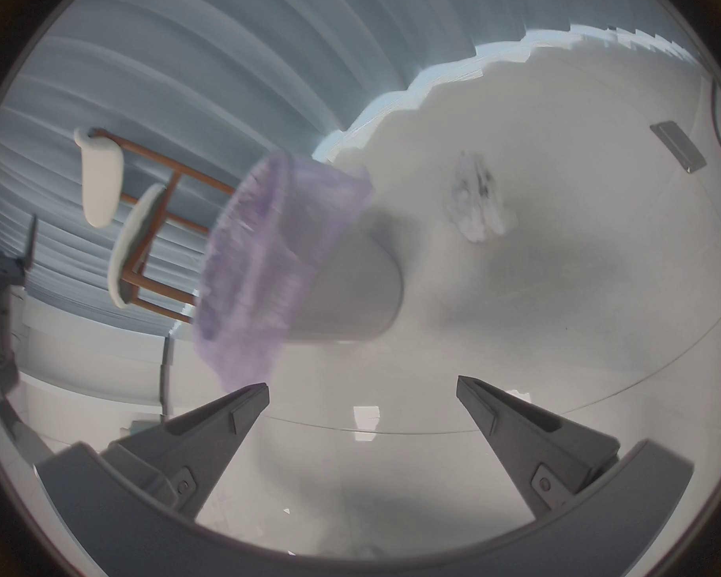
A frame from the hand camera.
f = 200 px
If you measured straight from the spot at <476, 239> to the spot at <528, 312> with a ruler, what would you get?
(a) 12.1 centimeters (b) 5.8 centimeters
a

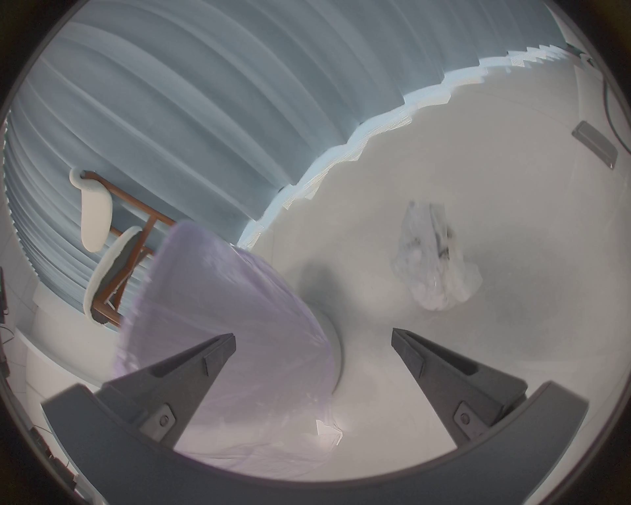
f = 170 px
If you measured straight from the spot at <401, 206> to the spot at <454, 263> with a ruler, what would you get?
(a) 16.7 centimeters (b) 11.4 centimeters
a

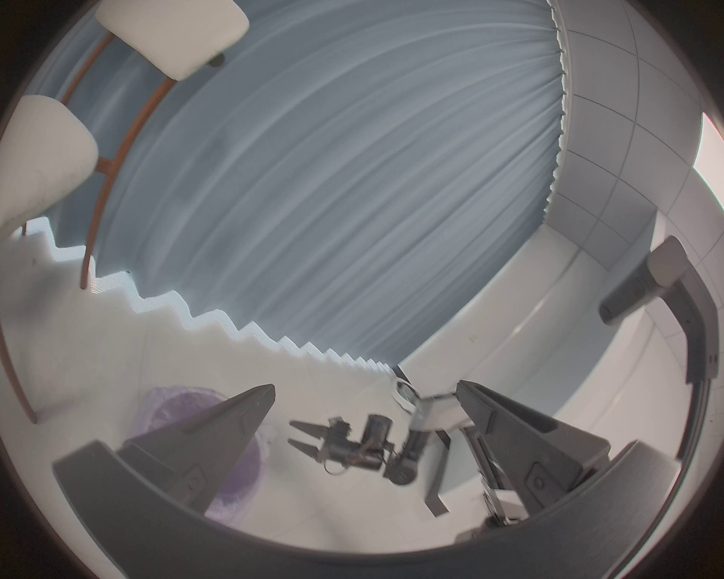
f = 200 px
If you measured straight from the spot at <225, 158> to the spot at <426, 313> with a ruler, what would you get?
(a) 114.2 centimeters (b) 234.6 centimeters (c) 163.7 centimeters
c

